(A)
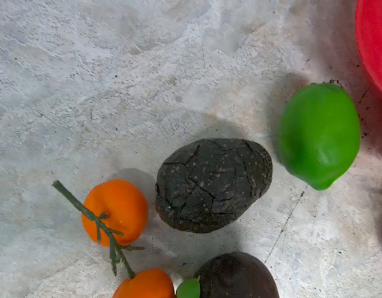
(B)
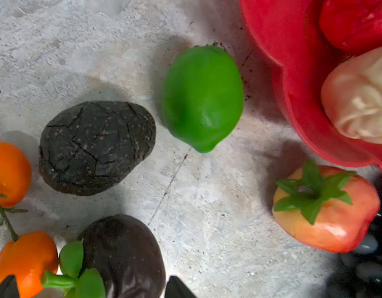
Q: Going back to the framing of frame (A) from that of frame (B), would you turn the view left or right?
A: left
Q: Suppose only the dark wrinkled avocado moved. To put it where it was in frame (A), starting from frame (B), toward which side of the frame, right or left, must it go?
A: right
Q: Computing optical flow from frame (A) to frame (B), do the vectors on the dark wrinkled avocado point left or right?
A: left
